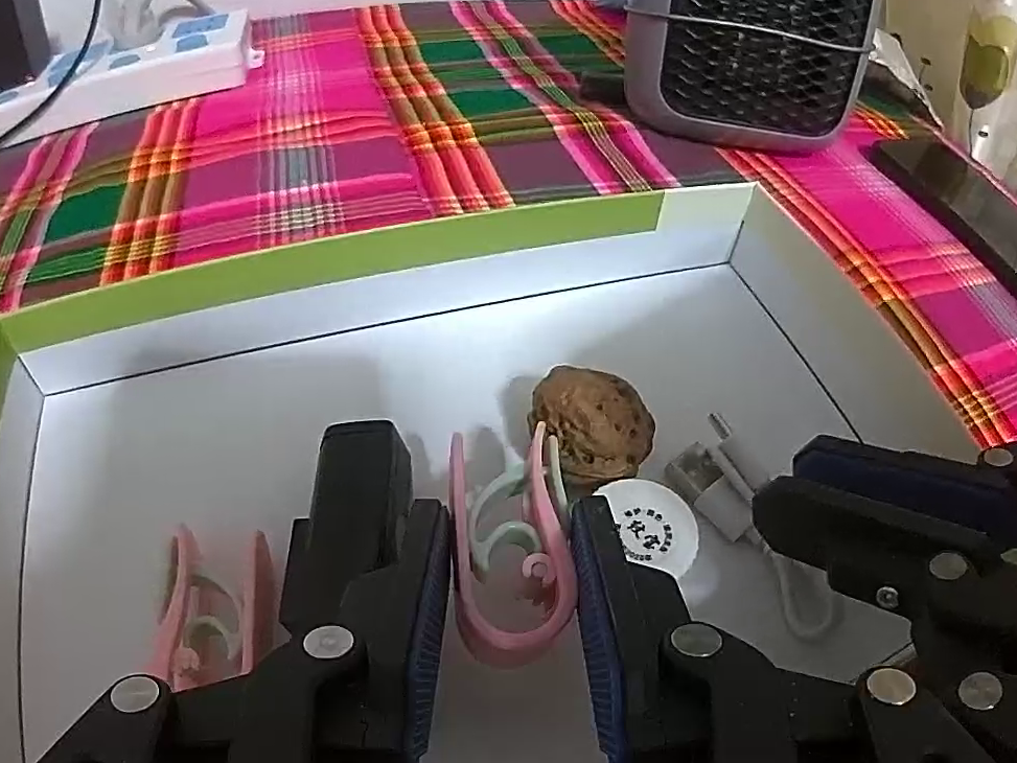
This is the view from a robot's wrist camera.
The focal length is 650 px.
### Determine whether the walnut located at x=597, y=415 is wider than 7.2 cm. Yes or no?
No.

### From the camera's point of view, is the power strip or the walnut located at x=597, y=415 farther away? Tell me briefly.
Farther: the power strip

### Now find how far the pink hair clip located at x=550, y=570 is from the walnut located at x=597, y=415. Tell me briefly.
Estimated: 4.0 cm.

